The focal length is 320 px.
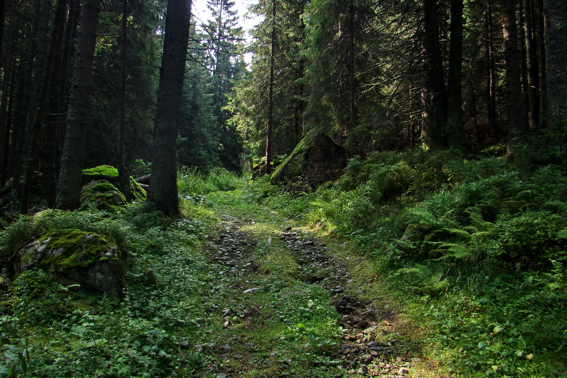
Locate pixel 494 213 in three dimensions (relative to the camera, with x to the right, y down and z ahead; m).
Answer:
(3.59, 0.41, 5.40)

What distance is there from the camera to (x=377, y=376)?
130 inches

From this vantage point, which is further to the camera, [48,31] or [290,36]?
[290,36]

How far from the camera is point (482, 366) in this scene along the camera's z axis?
3.10 metres

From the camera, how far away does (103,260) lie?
433 cm

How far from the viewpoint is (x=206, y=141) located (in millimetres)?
30609

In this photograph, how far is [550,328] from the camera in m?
3.08

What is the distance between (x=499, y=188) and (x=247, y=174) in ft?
91.3

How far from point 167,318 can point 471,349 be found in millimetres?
3623

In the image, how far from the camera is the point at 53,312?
11.5ft

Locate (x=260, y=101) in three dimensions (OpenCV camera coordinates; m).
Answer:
(-1.60, -6.13, 22.12)

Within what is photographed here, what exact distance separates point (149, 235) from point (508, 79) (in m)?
10.7

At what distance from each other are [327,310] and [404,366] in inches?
56.5

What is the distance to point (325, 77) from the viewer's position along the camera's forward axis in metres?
14.9

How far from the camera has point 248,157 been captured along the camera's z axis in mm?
43875

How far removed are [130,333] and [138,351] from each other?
29cm

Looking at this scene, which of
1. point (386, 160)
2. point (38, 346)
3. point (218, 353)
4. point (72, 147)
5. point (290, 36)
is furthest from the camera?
point (290, 36)

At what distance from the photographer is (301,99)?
17891 millimetres

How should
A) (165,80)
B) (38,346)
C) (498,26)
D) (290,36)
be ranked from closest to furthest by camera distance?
(38,346) < (165,80) < (498,26) < (290,36)

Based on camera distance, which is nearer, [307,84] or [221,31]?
[221,31]

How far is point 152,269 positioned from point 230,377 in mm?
2588

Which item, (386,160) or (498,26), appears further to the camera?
(498,26)

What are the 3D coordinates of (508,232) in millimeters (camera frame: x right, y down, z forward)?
(3130, 601, 4422)
